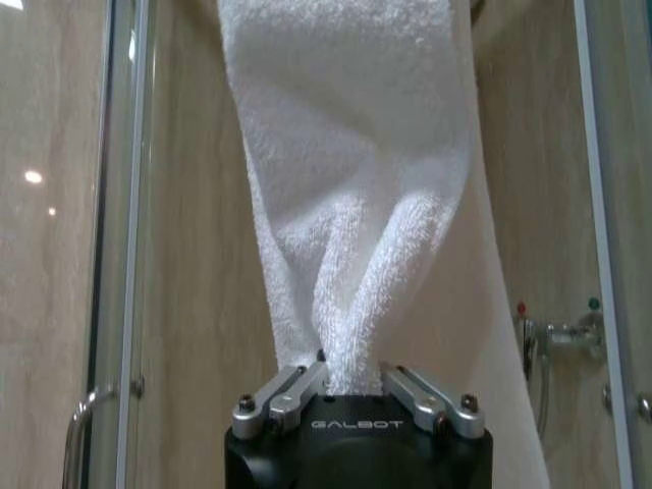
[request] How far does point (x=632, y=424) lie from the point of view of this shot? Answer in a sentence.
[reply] I'd say 31 cm.
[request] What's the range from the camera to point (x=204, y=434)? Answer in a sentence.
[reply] It's about 85 cm away.
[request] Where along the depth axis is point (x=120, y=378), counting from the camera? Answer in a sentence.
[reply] It's roughly 42 cm from the lens.
